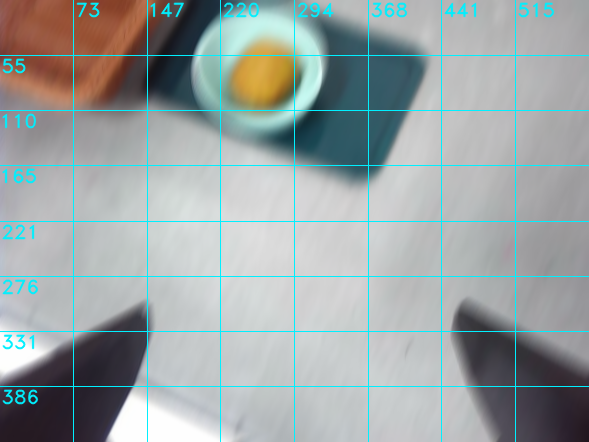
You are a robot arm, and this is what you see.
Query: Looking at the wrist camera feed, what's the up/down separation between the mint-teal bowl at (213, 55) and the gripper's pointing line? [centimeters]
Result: 7.4 cm up
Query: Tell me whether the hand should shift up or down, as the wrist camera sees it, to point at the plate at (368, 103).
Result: up
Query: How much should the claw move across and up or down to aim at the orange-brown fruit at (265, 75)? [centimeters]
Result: 3.4 cm left; 5.7 cm up
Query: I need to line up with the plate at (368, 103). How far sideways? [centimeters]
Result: 6.9 cm right
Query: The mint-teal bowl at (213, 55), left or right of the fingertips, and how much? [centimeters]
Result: 8.4 cm left
